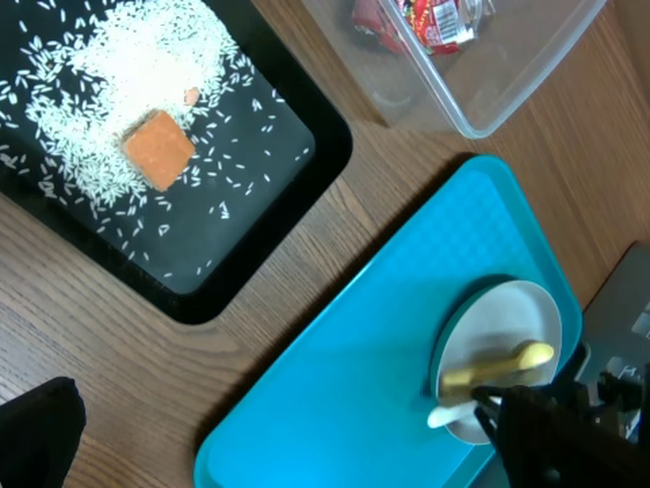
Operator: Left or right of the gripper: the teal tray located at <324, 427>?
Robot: Right.
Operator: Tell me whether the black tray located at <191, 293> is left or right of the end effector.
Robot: Left.
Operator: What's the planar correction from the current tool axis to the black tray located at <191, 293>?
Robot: Left by 0.076 m; down by 0.108 m.
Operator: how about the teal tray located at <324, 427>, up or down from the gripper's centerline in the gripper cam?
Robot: Down.
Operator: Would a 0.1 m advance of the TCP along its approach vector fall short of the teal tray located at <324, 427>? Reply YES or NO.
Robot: YES.
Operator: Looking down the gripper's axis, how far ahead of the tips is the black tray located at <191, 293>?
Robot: 0.214 m.
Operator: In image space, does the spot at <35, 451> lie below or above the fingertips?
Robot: Below.
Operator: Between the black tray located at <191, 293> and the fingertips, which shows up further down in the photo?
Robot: The fingertips.
